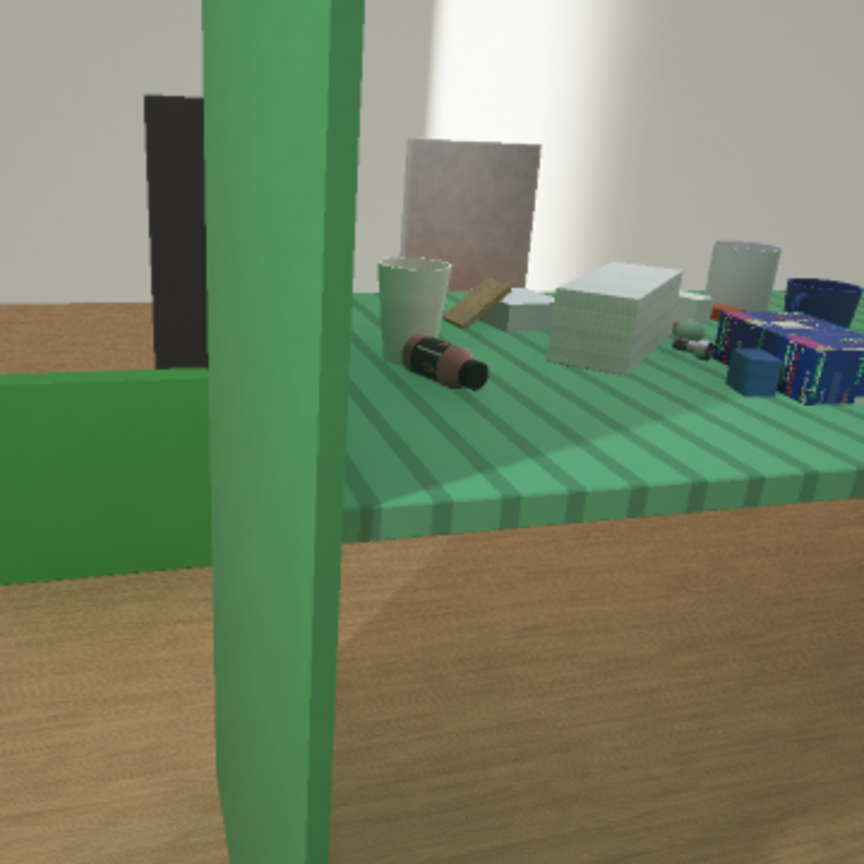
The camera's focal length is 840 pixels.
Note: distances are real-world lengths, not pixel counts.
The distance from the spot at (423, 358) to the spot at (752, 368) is 352 millimetres.
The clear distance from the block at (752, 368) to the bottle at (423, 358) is 286 millimetres.
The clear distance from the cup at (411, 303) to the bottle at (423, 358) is 14 millimetres.
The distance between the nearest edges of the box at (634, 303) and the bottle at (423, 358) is 148 millimetres.
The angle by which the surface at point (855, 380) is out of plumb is 0°.
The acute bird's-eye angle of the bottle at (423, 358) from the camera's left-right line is 50°.
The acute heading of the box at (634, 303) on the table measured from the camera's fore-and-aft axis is 24°.
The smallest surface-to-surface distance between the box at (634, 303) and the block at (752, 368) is 100 millimetres.
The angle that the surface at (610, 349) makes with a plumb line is 0°.
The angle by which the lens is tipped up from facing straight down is 70°.
